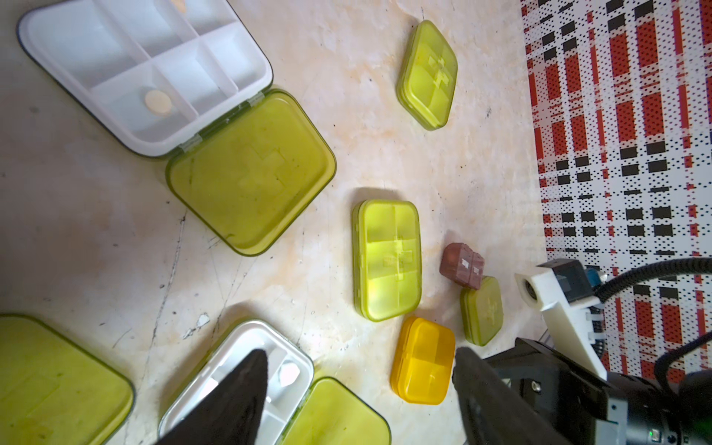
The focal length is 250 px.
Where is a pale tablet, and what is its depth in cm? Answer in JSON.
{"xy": [159, 104], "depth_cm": 12.9}
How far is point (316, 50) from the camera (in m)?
0.20
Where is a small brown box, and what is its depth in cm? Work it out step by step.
Location: (463, 263)
Edge pixels: (458, 283), (467, 245)
Size in pixels = sqrt((467 - 458)**2 + (283 - 245)**2) = 39 px
Physical size ~ 4.2 cm
Depth = focal length * physical size / size in pixels = 250 * 4.2 / 39 = 26.9 cm
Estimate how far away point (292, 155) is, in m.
0.18
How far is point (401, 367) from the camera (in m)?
0.23
